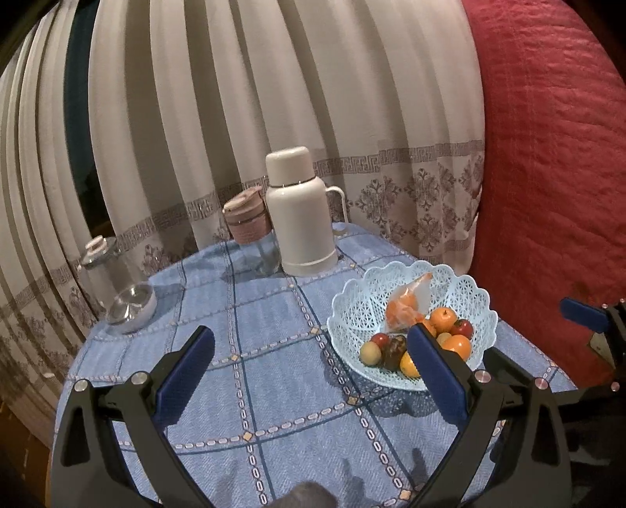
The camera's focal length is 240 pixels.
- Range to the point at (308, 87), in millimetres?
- 567 millimetres
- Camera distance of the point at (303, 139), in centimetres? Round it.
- 60 centimetres
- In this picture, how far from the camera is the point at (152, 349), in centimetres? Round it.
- 35 centimetres
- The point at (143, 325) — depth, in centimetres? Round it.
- 42 centimetres
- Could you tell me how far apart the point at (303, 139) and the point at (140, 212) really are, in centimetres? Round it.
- 49 centimetres
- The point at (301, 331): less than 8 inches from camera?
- No
